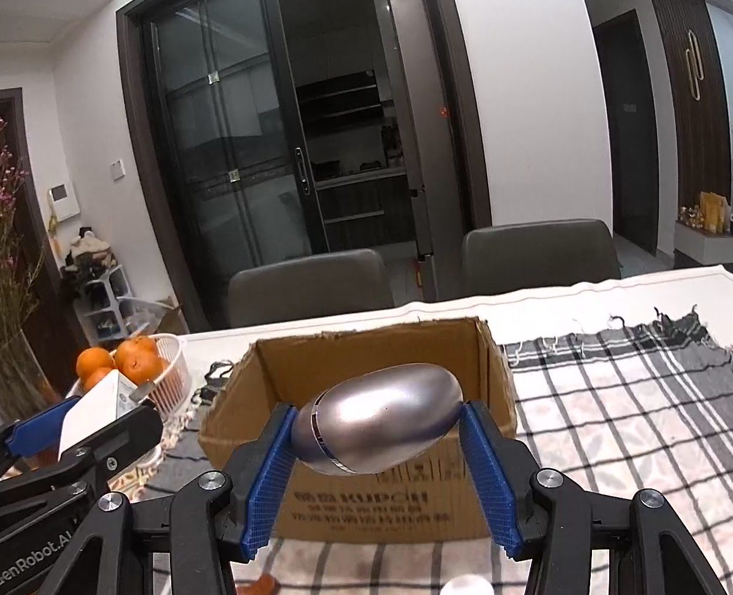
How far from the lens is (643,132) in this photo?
2.140 metres

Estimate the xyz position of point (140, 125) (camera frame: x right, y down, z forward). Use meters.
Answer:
(-1.102, -0.849, 1.391)

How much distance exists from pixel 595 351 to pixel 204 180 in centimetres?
171.6

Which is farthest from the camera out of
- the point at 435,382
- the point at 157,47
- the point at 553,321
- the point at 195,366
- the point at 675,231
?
the point at 675,231

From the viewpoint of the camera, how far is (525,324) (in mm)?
571

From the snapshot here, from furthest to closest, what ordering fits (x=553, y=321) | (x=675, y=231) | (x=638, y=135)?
(x=638, y=135)
(x=675, y=231)
(x=553, y=321)

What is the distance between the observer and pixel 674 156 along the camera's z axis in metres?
1.806

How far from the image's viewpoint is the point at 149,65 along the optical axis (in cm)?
132.6

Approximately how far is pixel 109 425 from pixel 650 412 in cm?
49.9

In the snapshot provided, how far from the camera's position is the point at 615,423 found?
0.332 metres

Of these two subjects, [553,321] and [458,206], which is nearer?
[553,321]

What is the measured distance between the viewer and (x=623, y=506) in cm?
5.9

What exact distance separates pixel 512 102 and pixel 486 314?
3.486ft

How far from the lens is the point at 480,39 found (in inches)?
44.22

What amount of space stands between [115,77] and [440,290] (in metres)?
2.045

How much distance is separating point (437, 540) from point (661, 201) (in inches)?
122.40

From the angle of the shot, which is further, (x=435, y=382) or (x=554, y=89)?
(x=554, y=89)

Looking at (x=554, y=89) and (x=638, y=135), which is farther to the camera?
(x=638, y=135)

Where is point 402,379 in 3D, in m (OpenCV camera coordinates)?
(0.010, 0.022, 0.096)

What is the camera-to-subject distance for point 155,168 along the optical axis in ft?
4.980

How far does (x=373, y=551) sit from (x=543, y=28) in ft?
5.583

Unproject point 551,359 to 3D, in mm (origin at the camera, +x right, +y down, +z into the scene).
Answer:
(264, 87, 471)

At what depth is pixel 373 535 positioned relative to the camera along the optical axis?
0.872ft
